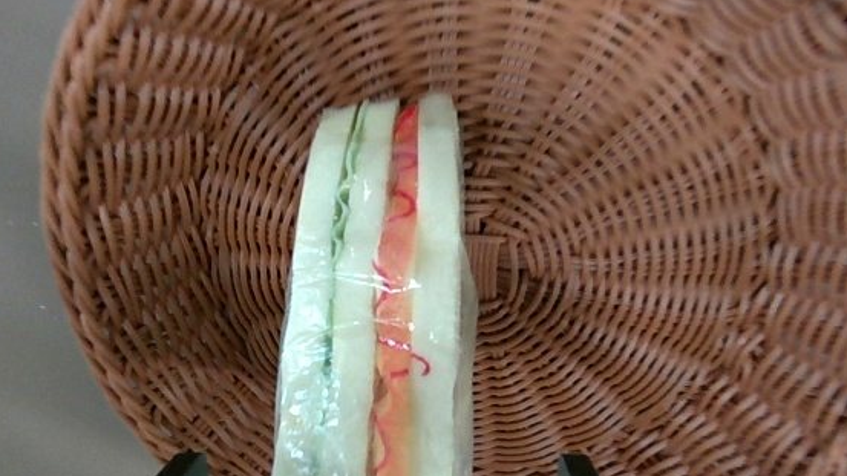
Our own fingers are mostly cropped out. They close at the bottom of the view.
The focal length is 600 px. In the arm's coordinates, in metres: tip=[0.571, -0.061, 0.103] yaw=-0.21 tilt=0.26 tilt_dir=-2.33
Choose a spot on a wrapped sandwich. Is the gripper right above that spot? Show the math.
Wrapped sandwich: at (372, 403)
Spot straight below the gripper: (387, 462)
Gap right in the picture ≈ -0.005 m
Gap up in the picture ≈ 0.016 m
Picture right, in the arm's axes = (cos(yaw), sin(yaw)) = (cos(-0.21), sin(-0.21)) = (0.978, -0.208)
Picture up, in the arm's axes = (-sin(yaw), cos(yaw)) = (0.208, 0.978)
Move = gap right * picture right + gap up * picture up = -0.005 * (0.978, -0.208) + 0.016 * (0.208, 0.978) = (-0.002, 0.017) m
New position = tip + move = (0.571, -0.061) + (-0.002, 0.017) = (0.569, -0.044) m
Distance to move = sqrt((-0.002)^2 + 0.017^2) = 0.017 m
Lined up (within 0.02 m)? 0.017 < 0.02, so yes
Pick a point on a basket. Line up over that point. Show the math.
Basket: at (671, 202)
Spot straight below the gripper: (387, 462)
Gap right in the picture ≈ 0.088 m
Gap up in the picture ≈ 0.052 m
Picture right, in the arm's axes = (cos(yaw), sin(yaw)) = (cos(-0.21), sin(-0.21)) = (0.978, -0.208)
Picture up, in the arm's axes = (-sin(yaw), cos(yaw)) = (0.208, 0.978)
Move = gap right * picture right + gap up * picture up = 0.088 * (0.978, -0.208) + 0.052 * (0.208, 0.978) = (0.097, 0.033) m
New position = tip + move = (0.571, -0.061) + (0.097, 0.033) = (0.668, -0.028) m
Distance to move = sqrt(0.097^2 + 0.033^2) = 0.102 m
Lined up before the move (within 0.02 m)? 0.102 >= 0.02, so no
